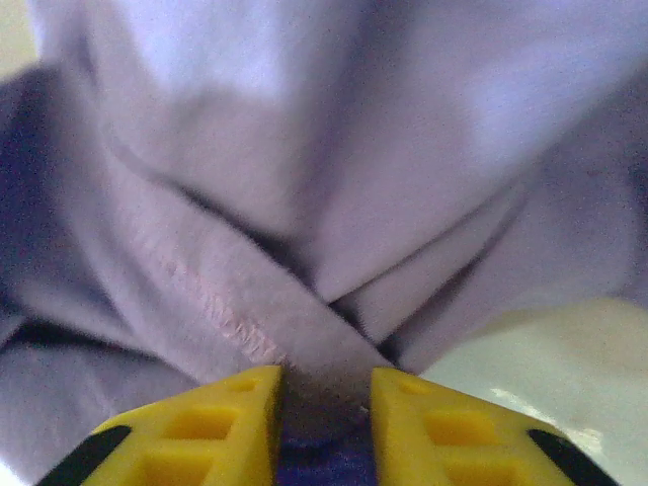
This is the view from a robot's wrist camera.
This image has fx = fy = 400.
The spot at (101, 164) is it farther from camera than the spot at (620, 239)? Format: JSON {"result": true}
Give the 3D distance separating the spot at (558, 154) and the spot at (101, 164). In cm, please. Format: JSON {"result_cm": 12.5}
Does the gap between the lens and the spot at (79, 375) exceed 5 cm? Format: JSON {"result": true}
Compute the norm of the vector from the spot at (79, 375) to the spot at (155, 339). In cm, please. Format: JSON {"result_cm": 3.3}
